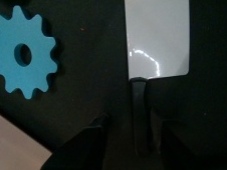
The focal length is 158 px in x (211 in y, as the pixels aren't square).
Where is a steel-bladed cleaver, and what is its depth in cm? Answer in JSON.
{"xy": [156, 23], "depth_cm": 13.3}
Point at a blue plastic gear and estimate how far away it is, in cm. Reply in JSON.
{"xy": [23, 51], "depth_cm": 13.2}
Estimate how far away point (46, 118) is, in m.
0.143
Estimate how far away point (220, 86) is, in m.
0.147
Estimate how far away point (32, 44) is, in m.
0.126
